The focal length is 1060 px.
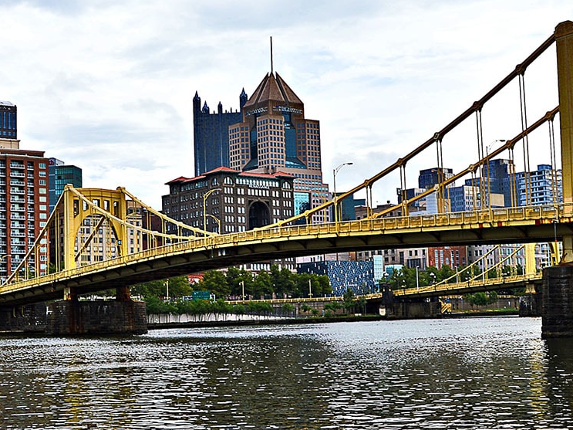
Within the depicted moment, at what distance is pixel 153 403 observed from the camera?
4042 cm

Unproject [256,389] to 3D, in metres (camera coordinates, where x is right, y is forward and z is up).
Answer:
(-1.26, 44.37, -7.30)

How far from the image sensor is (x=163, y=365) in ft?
202

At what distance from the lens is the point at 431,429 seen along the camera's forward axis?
31177 millimetres

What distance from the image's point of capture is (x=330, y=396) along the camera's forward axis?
133 feet

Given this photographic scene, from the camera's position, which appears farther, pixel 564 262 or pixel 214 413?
pixel 564 262

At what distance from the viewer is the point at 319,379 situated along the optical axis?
4835 cm

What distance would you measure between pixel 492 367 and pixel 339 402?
16100 mm

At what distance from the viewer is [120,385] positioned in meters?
48.4

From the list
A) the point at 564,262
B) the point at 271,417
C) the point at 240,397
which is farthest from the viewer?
the point at 564,262

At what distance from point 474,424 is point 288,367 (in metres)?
26.0

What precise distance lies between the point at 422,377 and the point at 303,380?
539cm

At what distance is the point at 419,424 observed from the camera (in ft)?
106

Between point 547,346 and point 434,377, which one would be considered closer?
point 434,377

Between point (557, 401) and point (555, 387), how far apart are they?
4.55 meters

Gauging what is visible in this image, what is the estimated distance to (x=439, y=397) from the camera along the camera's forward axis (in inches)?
1535

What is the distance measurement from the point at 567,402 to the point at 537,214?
126 ft

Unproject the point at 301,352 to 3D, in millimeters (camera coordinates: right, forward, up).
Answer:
(991, 71547, -9275)

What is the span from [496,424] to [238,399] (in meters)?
12.1

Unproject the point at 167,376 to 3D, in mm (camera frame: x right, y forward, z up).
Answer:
(-5962, 53314, -8094)

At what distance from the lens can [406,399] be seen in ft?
128

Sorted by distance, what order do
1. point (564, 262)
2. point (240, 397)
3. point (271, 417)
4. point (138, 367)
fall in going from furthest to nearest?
point (564, 262), point (138, 367), point (240, 397), point (271, 417)
